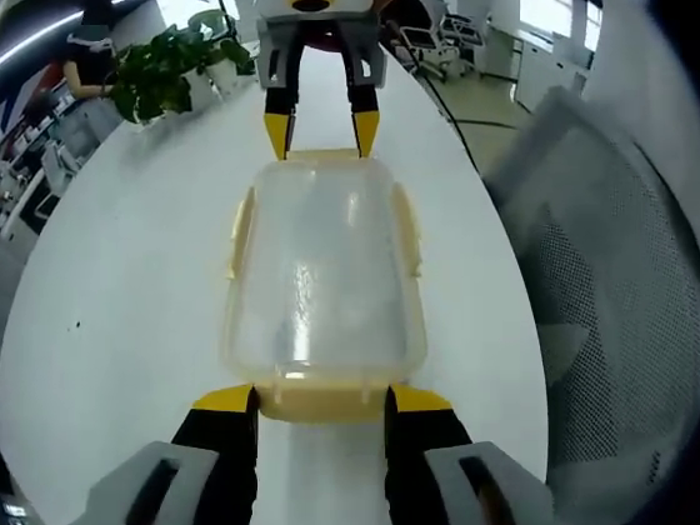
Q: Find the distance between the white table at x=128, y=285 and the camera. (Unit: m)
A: The depth is 0.269 m.
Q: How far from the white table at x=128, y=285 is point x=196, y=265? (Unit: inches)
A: My estimate is 5.1 in.
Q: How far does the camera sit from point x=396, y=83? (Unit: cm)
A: It's 50.2 cm away.
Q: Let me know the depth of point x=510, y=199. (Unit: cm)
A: The depth is 28.8 cm.
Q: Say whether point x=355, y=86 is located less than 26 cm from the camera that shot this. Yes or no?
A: yes
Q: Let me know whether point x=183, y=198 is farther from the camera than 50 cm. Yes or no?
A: no
